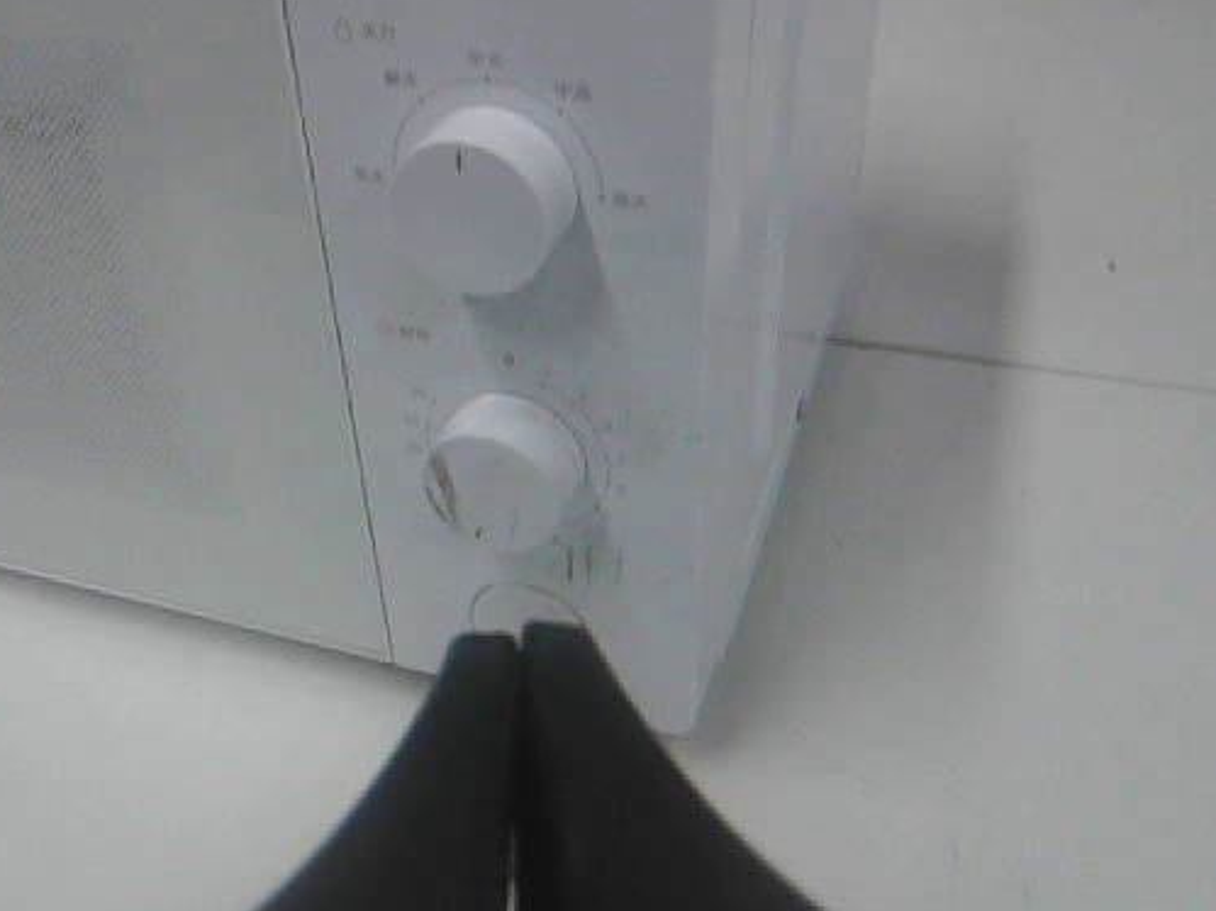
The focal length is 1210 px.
Q1. Quick check: how far is the round button @ column 483, row 193 from the numbered dial @ column 505, row 461, in mm?
A1. ~68 mm.

Q2. What's the camera depth reading for the round button @ column 483, row 193, in mm?
A2. ~246 mm.

Q3. the numbered dial @ column 505, row 461, width
(Unit: mm)
A3. ~36 mm.

Q4. How wide must the gripper open to fit around the round button @ column 483, row 193, in mm?
A4. ~35 mm.

